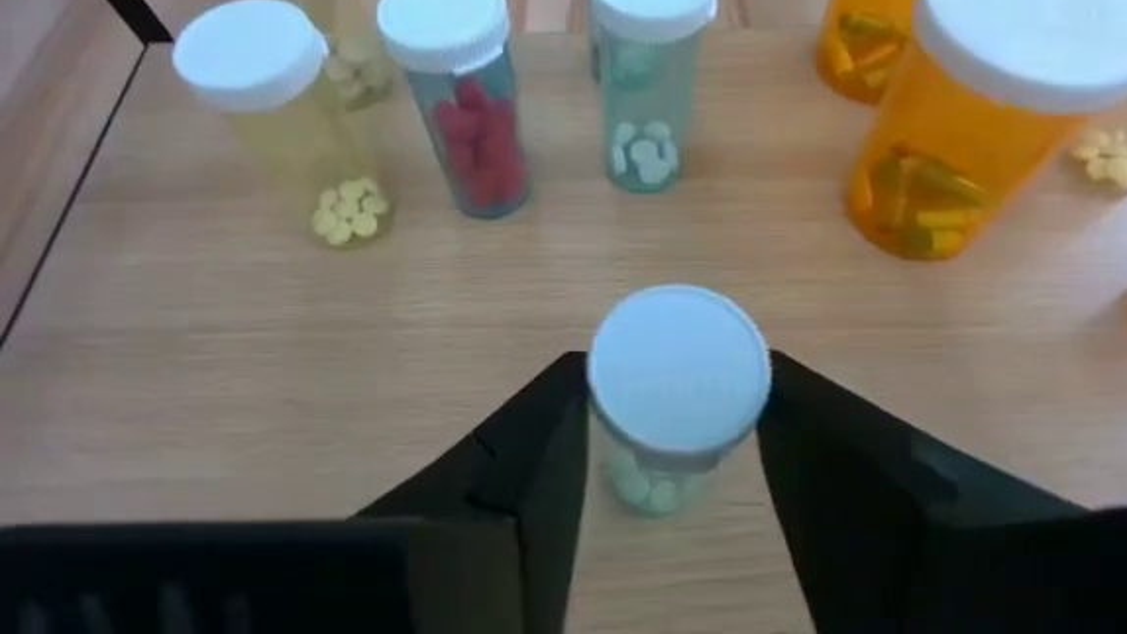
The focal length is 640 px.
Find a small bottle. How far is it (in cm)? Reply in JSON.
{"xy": [250, 48], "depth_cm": 12.4}
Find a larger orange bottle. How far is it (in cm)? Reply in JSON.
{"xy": [870, 8], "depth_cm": 18.1}
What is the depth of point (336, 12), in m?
0.17
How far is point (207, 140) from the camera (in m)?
0.19
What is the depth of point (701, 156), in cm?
19.0
